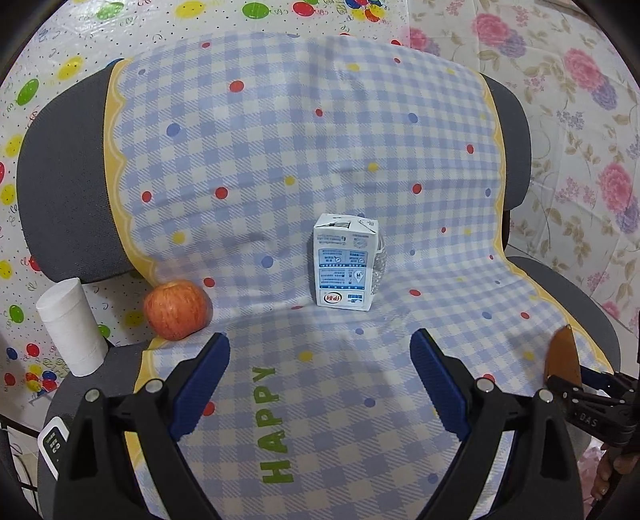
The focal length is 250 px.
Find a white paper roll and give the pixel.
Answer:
(72, 328)

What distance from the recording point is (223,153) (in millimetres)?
213

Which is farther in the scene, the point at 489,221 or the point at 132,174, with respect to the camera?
the point at 489,221

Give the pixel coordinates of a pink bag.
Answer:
[592, 472]

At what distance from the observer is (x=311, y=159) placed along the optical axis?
0.249 metres

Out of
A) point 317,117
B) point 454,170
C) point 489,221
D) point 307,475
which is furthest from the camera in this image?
point 489,221

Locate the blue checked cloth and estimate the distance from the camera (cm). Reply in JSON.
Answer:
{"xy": [280, 168], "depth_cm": 23.6}

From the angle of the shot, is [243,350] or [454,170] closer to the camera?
[243,350]

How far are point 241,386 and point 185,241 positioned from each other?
0.537ft

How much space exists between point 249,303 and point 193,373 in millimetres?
241

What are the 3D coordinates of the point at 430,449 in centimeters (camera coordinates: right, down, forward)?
(8.3, 13.4, 13.3)

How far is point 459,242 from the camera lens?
36.7 centimetres

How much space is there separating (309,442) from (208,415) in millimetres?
93

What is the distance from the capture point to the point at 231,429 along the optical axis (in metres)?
0.164

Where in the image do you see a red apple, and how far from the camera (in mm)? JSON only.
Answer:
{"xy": [176, 308], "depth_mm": 235}

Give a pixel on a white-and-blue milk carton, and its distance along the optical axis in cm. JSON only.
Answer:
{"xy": [346, 264], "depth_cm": 27.0}

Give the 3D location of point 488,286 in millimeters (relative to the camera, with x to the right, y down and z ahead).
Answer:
(258, 25, 313)

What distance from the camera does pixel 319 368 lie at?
0.210m

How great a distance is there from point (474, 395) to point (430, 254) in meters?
0.332

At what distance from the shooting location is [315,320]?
10.74 inches

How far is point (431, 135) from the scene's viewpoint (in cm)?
27.9

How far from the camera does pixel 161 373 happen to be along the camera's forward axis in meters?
0.208

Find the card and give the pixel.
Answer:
[564, 356]
